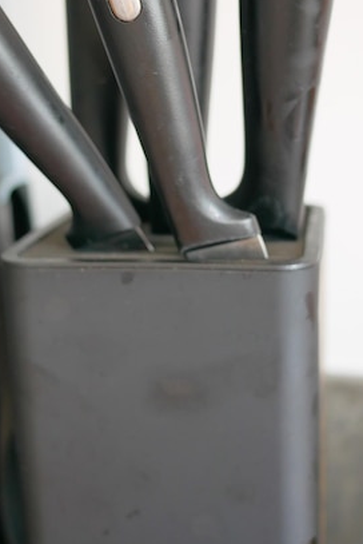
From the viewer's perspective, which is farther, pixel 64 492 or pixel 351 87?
pixel 351 87

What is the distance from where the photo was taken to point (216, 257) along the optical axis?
0.26 metres

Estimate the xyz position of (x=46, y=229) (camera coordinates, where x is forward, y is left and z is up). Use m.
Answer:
(0.31, 0.05, 0.02)

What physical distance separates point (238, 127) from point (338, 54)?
64mm

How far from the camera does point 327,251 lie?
0.43 meters

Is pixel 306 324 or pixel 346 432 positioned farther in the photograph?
pixel 346 432

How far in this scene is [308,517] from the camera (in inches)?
11.1

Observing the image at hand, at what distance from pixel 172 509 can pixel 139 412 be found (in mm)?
38

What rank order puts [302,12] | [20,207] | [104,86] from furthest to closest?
1. [20,207]
2. [104,86]
3. [302,12]

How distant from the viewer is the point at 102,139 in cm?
31

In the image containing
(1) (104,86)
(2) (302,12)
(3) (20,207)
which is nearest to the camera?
(2) (302,12)

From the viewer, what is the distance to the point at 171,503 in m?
0.28

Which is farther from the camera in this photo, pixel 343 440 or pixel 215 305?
pixel 343 440

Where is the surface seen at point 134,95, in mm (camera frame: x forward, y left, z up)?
(243, 15, 54)

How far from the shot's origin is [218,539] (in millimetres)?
284

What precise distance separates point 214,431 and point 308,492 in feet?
0.13

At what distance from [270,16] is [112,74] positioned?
0.07m

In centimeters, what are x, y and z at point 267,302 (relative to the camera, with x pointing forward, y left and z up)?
(26, -3, -1)

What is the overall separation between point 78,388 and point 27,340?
2cm

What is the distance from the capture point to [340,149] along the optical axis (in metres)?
0.42

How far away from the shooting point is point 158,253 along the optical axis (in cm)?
28

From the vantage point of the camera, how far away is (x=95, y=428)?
0.28m

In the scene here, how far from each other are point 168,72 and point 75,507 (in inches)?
6.1
